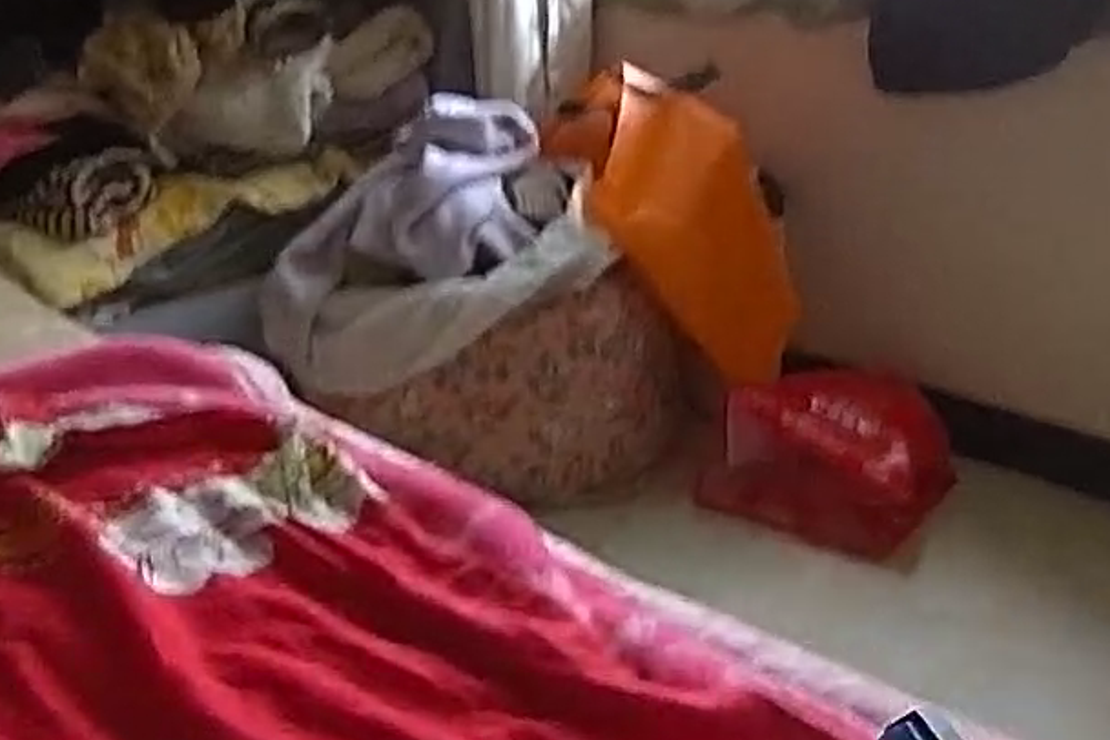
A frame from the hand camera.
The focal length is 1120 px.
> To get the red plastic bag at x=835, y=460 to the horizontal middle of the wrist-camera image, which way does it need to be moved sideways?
left
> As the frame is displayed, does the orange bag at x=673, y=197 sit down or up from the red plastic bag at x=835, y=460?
up
